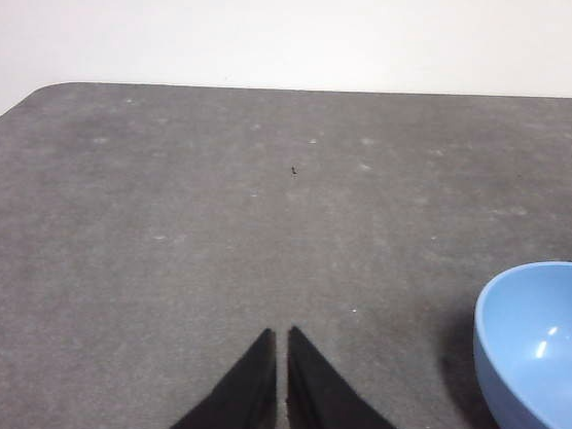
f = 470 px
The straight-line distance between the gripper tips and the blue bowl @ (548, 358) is 0.211 meters.
